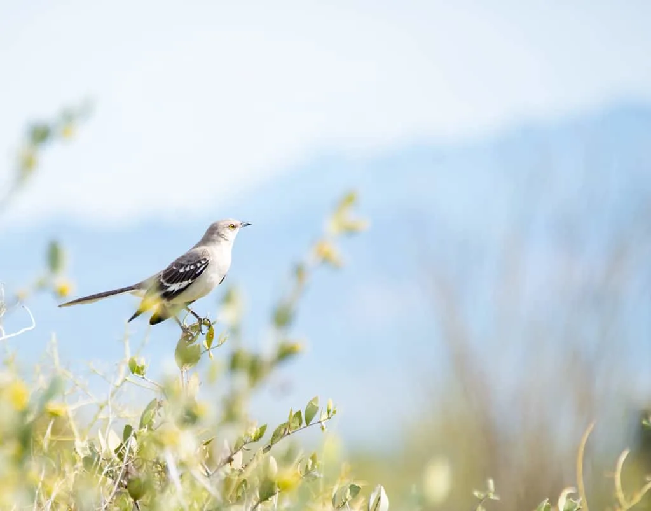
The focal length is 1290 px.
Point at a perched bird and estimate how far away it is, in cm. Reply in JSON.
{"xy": [182, 275], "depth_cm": 147.4}
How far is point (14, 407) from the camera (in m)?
0.765
